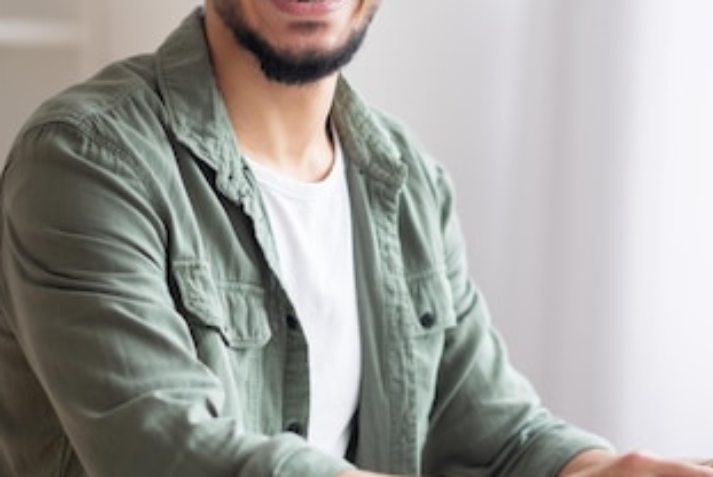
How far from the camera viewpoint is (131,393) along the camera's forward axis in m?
1.79

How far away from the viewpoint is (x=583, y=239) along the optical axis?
3464mm

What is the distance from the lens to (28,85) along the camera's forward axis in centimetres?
410

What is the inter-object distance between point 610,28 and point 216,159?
4.89 feet

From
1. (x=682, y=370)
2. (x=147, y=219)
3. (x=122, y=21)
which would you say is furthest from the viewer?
(x=122, y=21)

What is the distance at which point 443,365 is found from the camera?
2.27 meters

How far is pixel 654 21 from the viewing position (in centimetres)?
334

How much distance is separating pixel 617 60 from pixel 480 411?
127cm

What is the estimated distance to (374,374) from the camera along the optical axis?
2.16m

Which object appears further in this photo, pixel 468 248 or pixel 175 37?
pixel 468 248

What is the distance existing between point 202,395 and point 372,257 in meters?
0.42

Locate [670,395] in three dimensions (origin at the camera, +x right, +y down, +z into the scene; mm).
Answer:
(499, 250, 3336)

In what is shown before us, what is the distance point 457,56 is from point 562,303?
491 millimetres

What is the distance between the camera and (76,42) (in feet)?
13.1

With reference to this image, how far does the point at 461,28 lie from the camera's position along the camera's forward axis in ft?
12.1

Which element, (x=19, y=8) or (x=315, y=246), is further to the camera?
(x=19, y=8)

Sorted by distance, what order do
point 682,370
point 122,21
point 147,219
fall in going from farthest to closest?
1. point 122,21
2. point 682,370
3. point 147,219

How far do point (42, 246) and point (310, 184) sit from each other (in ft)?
1.31

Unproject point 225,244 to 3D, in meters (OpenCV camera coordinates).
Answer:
(-0.13, 0.01, 2.02)

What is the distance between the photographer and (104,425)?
1.79 m

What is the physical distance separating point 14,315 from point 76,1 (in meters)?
2.19

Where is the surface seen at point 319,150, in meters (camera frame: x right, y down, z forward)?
(-0.04, -0.09, 2.25)

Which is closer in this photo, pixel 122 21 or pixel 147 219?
pixel 147 219
